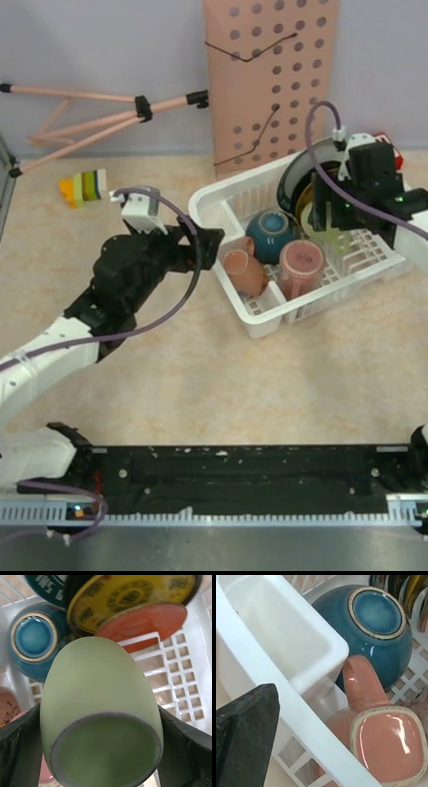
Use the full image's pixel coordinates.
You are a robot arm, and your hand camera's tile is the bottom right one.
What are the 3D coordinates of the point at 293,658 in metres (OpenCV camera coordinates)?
(-0.021, -0.018, 0.312)

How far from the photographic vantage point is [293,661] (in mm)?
311

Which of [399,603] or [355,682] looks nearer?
[355,682]

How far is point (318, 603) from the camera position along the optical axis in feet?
1.279

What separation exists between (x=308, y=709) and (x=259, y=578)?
0.134 m

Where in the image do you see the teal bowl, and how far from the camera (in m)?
(369, 627), 0.360 m

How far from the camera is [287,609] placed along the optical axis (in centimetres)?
31.2

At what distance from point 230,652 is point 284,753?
117 millimetres

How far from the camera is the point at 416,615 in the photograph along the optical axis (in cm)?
45.7

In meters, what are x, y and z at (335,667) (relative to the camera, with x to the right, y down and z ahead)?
(0.011, -0.010, 0.300)

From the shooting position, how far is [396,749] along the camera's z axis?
24.6cm

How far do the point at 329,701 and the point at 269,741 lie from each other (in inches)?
8.68

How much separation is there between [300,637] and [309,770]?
0.331ft

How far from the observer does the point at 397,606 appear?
0.381m

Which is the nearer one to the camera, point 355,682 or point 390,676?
point 355,682

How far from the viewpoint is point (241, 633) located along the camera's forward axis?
23.5 cm

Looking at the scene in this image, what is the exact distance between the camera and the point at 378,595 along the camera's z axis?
38.0 cm

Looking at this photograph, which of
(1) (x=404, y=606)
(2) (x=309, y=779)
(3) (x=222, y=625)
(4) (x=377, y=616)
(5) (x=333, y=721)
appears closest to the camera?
(3) (x=222, y=625)
